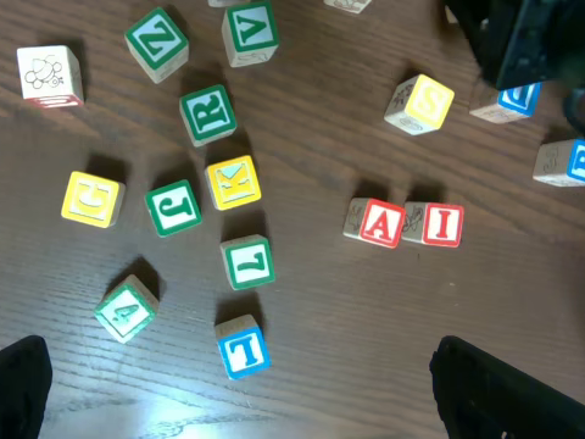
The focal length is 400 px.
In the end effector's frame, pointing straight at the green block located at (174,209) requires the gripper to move down.
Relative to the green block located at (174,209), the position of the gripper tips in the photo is lower.
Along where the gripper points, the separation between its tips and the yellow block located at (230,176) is 17.4cm.
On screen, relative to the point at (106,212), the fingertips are lower.
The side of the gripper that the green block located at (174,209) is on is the left.
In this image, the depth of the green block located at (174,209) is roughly 25.5cm.
